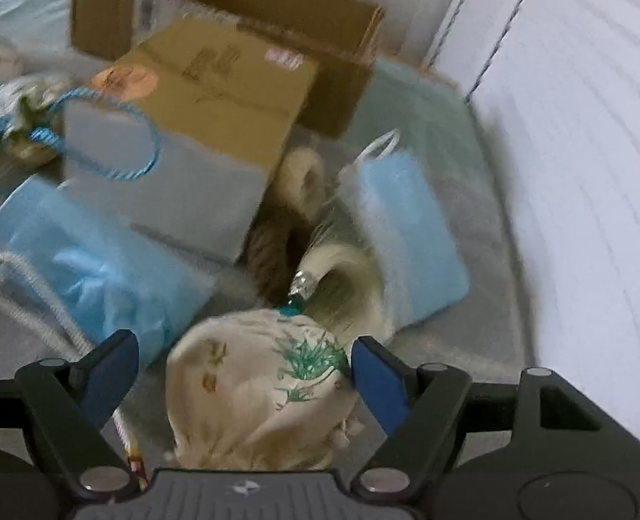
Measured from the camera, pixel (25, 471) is 0.051 metres away.
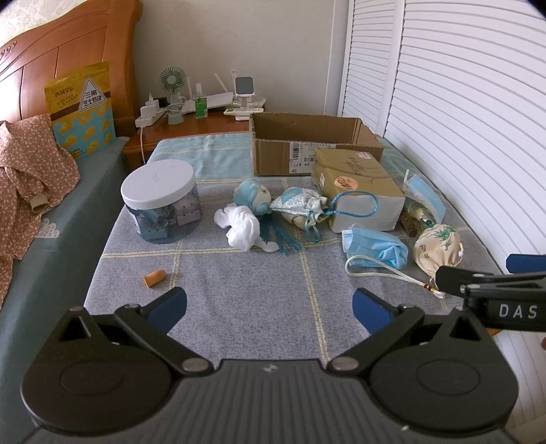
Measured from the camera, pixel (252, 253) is 0.298 metres away.
